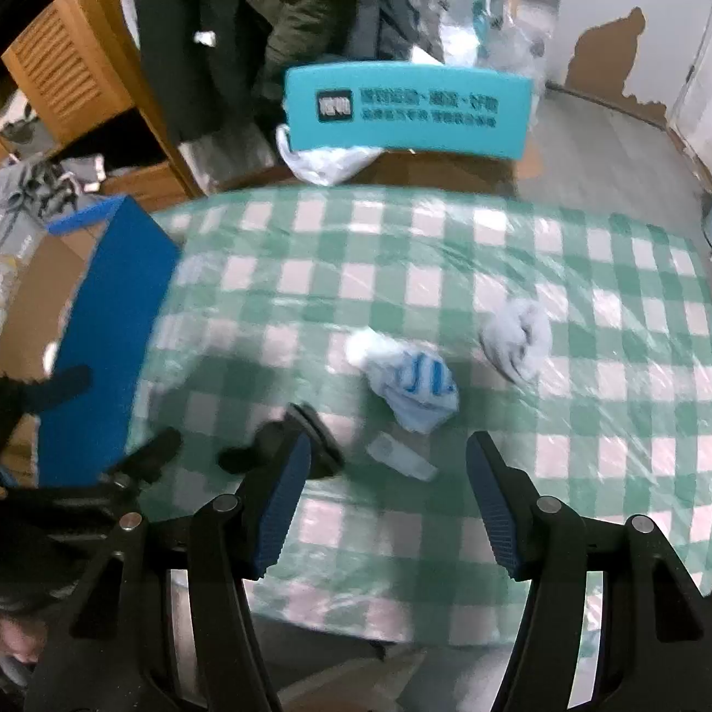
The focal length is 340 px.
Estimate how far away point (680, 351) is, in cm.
24.4
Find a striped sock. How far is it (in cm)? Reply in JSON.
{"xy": [414, 384], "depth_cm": 22.6}
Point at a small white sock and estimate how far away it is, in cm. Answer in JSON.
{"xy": [401, 458], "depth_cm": 23.7}
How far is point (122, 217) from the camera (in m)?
0.219
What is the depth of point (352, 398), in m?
0.269
